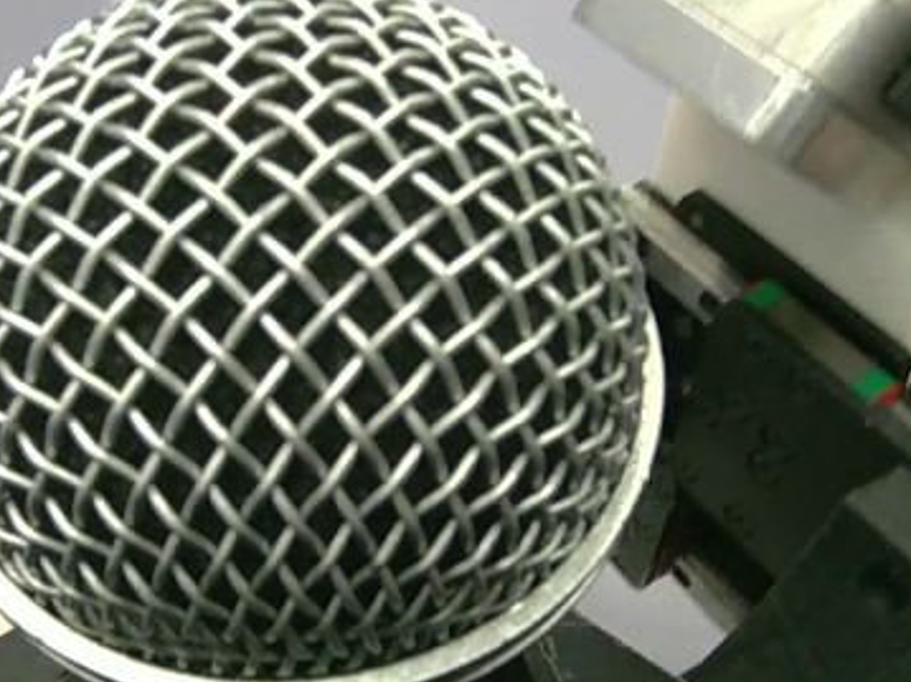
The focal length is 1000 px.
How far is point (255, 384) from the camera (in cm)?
6.9
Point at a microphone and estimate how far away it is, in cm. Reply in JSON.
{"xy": [290, 379], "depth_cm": 6.9}
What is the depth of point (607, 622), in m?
0.861
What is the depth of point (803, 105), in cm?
12.6
